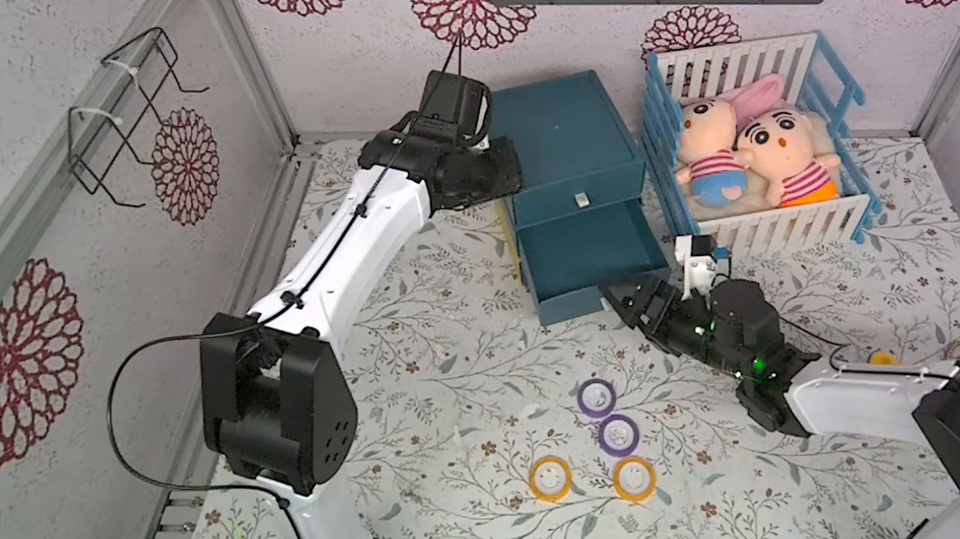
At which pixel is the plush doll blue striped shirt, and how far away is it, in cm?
(720, 181), 103.4 cm
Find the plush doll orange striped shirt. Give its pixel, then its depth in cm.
(779, 146), 102.6 cm
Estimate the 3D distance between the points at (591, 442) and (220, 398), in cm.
51.9
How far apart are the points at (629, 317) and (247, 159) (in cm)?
75.9
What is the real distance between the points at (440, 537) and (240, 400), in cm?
42.9
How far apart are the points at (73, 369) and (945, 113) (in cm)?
136.5
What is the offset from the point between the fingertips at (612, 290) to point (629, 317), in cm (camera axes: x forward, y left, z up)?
-9.2, -1.5, -1.9
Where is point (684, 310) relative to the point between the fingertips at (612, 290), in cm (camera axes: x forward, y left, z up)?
-8.1, -8.0, -1.2
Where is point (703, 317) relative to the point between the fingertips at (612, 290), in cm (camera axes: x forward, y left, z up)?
-9.2, -10.0, -1.9
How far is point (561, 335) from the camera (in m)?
0.98
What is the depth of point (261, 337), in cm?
49.0
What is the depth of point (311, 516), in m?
0.55
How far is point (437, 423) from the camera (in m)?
0.90
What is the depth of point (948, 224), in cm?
111.5
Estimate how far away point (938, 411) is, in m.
0.48
